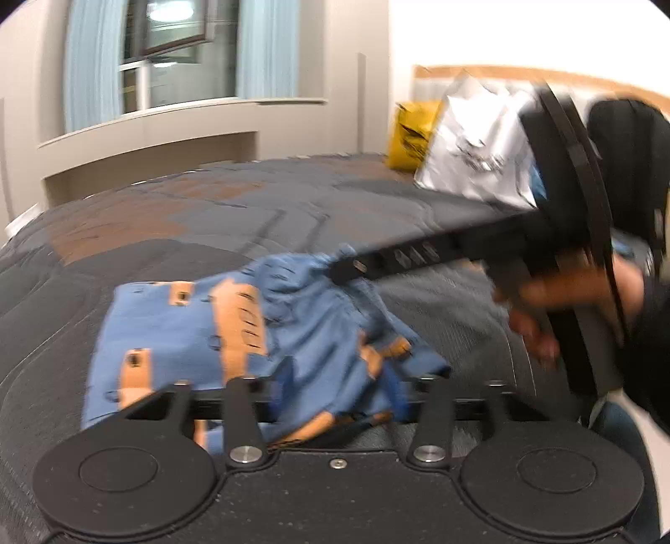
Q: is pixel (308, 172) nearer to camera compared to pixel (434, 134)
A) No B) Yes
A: A
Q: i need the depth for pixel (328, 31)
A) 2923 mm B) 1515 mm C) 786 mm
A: B
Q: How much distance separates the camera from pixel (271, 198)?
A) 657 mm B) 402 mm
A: A
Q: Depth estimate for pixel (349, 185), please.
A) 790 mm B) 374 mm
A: A
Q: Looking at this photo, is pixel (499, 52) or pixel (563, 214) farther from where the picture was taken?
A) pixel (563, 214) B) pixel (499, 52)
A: B
